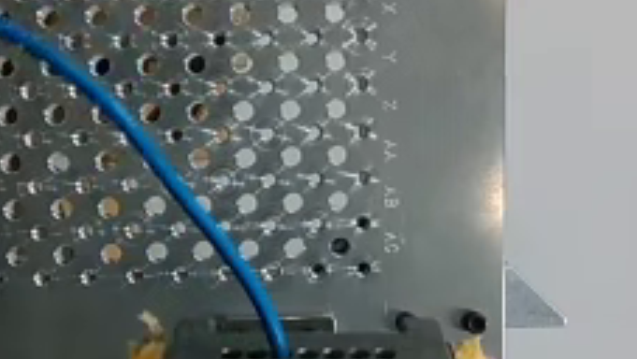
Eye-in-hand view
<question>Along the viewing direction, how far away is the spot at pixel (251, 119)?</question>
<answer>Around 364 millimeters</answer>
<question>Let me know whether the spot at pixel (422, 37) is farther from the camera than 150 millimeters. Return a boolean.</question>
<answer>True</answer>
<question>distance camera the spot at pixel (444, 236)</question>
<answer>Around 370 millimeters</answer>
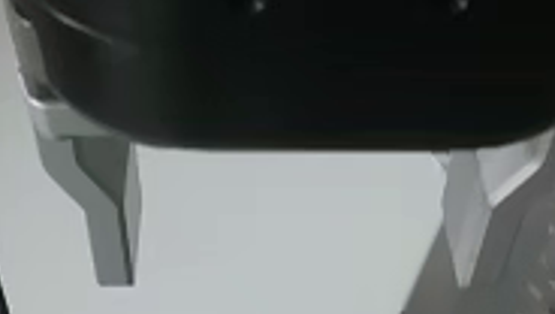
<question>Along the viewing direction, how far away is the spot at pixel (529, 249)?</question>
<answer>Around 436 millimeters</answer>
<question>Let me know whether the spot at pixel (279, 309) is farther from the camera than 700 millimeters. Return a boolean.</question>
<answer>True</answer>
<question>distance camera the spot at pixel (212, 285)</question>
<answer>Around 1274 millimeters</answer>
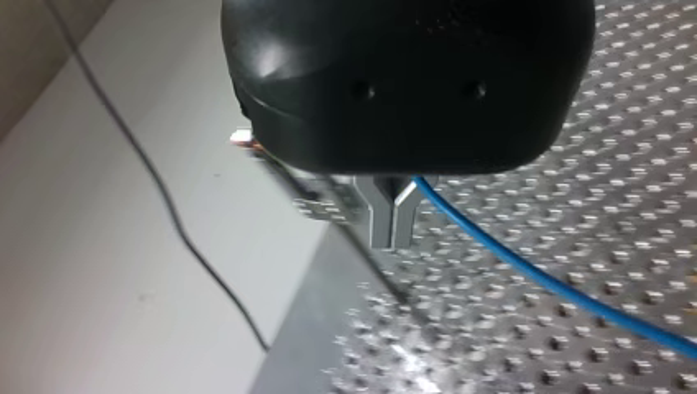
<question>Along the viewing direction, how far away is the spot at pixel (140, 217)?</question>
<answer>Around 1506 millimeters</answer>
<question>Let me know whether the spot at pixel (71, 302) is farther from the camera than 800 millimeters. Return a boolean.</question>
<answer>True</answer>
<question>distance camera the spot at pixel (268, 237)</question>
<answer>Around 1288 millimeters</answer>
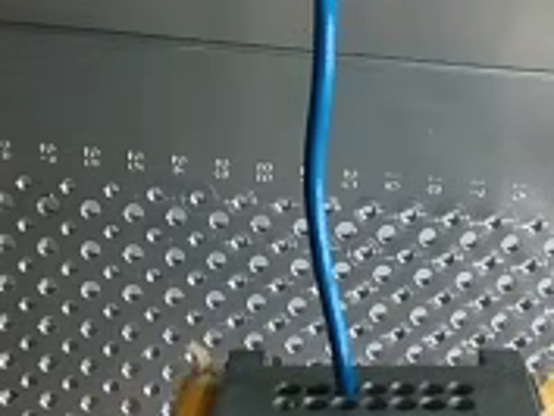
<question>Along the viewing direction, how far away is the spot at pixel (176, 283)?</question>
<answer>Around 458 millimeters</answer>
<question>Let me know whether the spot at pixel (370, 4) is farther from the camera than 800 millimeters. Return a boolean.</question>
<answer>False</answer>
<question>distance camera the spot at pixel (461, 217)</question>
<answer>Around 440 millimeters</answer>
